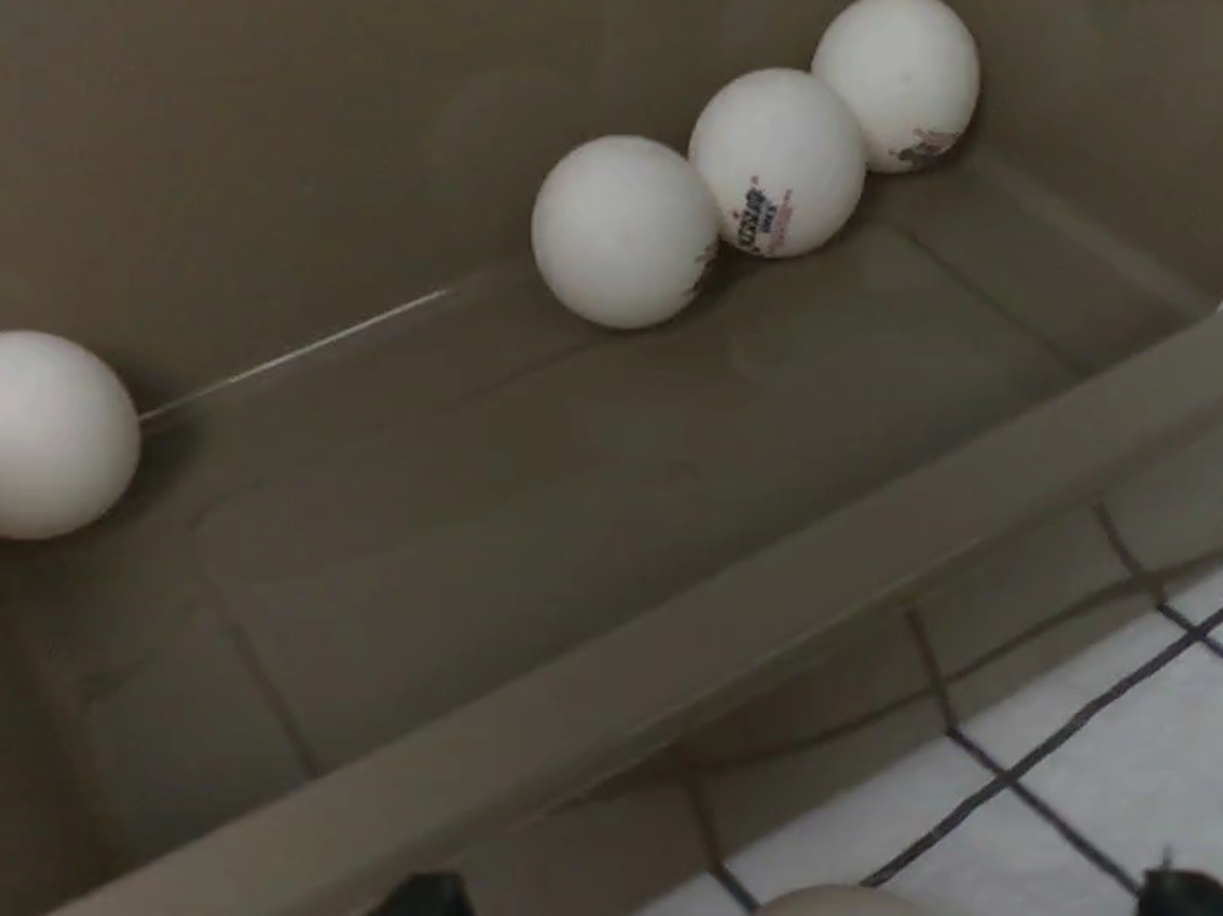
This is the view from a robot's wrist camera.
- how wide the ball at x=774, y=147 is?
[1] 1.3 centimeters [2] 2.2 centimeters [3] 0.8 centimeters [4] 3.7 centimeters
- [4]
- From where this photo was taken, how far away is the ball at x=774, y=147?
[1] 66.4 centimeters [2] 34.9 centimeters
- [2]
